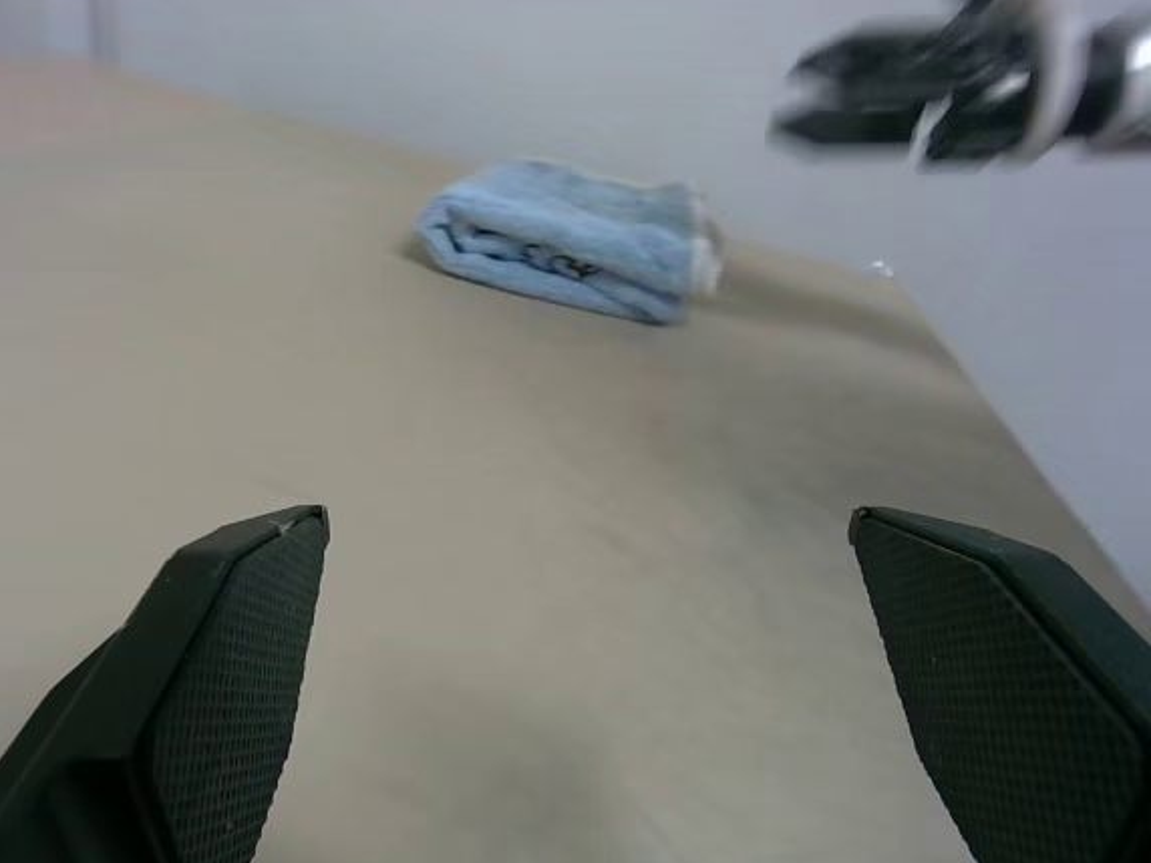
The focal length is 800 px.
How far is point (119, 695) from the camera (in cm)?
6.2
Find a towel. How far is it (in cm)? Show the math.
Pixel: (536, 228)
Opposite edges: (422, 214), (720, 262)
Size in the image = sqrt((720 - 422)^2 + (262 - 214)^2) = 302 px
Physical size ≈ 15.7 cm
Distance from the camera = focal length * physical size / size in the image = 800 * 15.7 / 302 = 41.6 cm
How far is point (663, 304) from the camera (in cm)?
40.1
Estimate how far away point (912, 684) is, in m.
0.09
